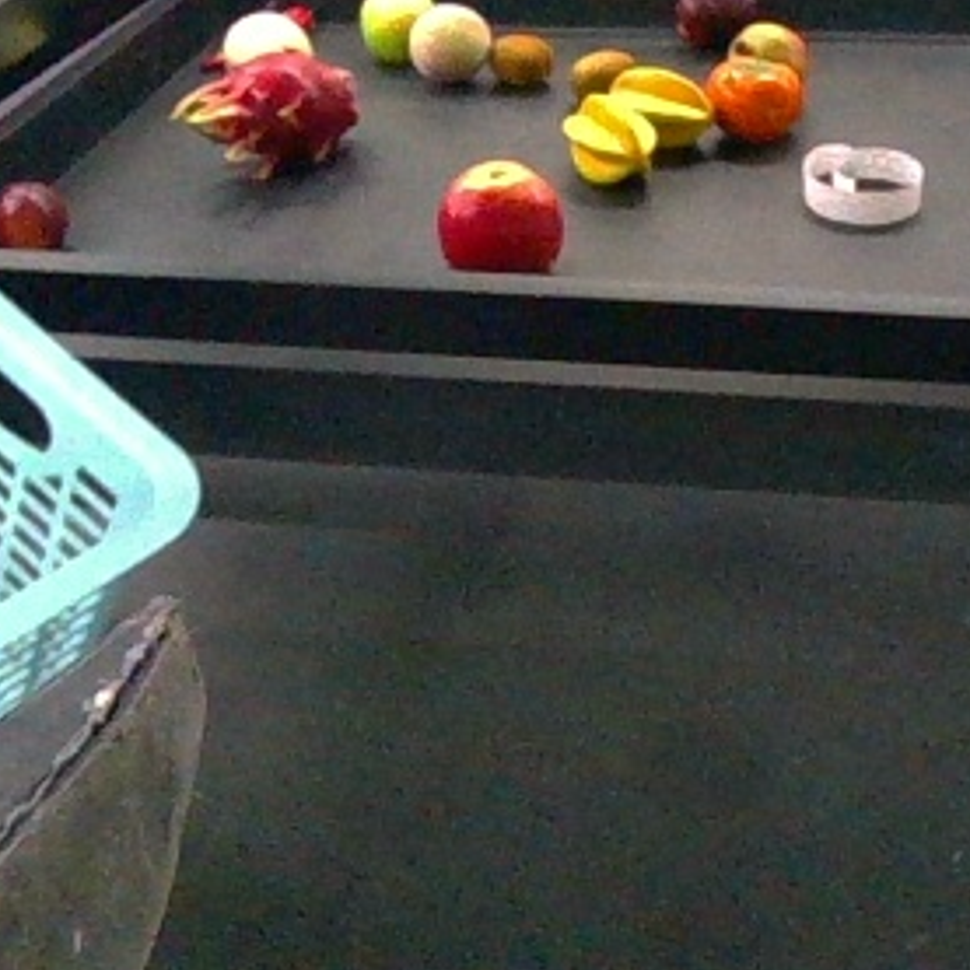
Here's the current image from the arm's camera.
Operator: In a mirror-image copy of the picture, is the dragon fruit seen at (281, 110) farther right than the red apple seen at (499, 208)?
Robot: yes
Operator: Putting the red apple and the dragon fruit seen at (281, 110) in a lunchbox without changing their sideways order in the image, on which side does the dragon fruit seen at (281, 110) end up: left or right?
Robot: left
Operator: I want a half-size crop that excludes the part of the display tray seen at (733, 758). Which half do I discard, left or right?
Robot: right
